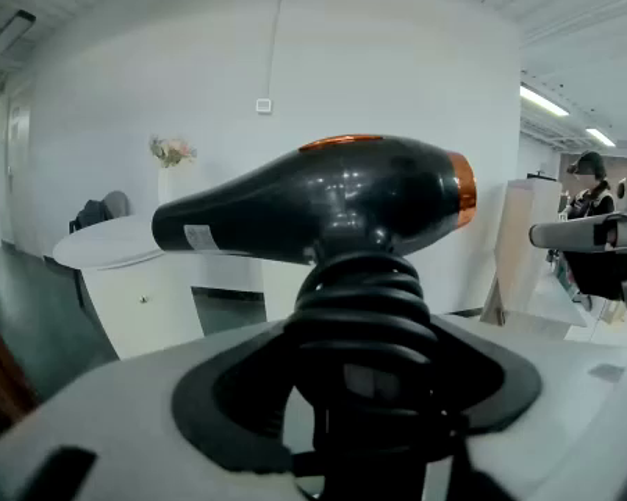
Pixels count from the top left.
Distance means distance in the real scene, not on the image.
I'm wondering how far the point at [186, 188] is from the point at [407, 161]. A rough figure will do. 162 centimetres
I'm wondering how far the point at [355, 74] is from the point at [194, 107]. A rough figure will do. 110 centimetres
I'm wondering how far the point at [179, 114] is from the point at [509, 175]. A rough figure will do. 260 centimetres
What's the depth of the point at [186, 188] in this frame? A rough figure will do. 136 centimetres
